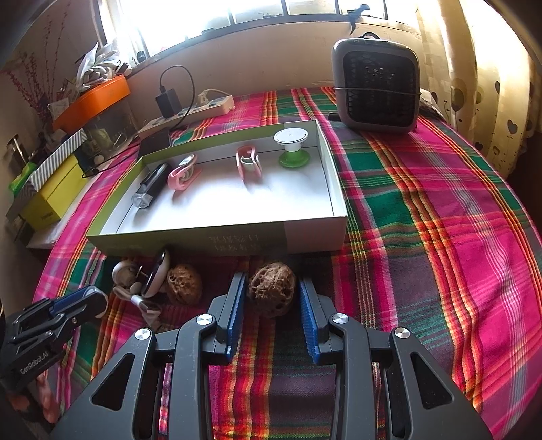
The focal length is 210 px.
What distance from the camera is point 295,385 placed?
3.49 inches

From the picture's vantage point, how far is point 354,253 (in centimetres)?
13.5

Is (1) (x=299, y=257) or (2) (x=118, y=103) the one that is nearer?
(1) (x=299, y=257)

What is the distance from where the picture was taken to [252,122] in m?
0.319

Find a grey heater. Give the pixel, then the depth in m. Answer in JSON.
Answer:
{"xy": [376, 86], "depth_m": 0.187}

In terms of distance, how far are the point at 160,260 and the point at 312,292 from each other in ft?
0.323

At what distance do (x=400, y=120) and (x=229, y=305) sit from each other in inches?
11.05

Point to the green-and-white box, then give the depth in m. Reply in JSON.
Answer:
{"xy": [237, 242], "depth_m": 0.136}

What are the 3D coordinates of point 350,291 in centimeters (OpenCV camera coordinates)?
(5.0, 4.1, 11.9)

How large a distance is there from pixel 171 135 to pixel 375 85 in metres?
0.392

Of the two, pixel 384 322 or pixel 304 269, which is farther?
pixel 304 269

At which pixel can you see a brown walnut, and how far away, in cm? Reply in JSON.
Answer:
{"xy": [271, 289], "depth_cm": 10.3}

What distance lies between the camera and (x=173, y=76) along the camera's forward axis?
44.1cm

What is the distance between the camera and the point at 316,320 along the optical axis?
7.7 cm

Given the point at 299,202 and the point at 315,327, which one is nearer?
the point at 315,327

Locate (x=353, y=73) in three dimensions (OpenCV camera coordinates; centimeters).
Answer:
(10.2, -18.6, 18.6)

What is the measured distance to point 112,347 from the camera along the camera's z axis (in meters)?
0.113

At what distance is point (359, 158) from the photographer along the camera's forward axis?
205 mm

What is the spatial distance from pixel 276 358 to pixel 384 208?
0.139m

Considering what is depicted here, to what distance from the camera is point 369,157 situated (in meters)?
0.204
